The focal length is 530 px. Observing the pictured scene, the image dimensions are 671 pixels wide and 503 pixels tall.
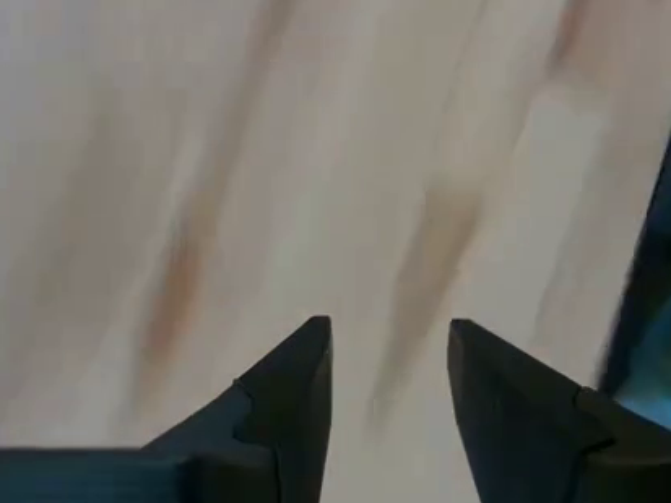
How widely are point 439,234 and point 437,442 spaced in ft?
0.316

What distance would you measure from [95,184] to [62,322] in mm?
49

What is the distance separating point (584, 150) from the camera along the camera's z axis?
263 millimetres

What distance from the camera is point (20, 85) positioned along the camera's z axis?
0.176m

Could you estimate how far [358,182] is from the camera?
0.221 metres

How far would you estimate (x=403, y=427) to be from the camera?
0.770ft

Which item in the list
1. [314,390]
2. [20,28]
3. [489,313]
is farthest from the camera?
[489,313]

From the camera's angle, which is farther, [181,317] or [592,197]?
[592,197]

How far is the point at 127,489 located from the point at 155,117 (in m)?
0.177

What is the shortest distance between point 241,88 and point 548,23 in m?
0.156

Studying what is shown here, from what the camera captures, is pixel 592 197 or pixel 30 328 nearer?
pixel 30 328

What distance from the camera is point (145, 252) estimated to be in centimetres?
19.3

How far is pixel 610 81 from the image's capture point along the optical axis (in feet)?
0.878

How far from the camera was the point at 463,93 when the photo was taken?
23.6 cm

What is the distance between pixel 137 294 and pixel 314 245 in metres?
0.070

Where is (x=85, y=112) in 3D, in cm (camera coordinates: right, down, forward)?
(-8.6, -4.8, 18.3)

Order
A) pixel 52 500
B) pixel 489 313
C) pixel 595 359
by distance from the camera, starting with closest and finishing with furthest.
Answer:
pixel 52 500
pixel 489 313
pixel 595 359

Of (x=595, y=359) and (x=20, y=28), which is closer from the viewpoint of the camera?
(x=20, y=28)

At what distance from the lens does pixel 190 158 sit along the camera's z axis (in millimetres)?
197

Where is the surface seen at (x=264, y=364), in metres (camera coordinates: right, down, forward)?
(-0.011, 0.017, 0.081)

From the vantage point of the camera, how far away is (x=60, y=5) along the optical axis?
179 mm

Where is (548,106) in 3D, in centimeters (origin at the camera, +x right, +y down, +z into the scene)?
(10.4, -7.1, 25.4)
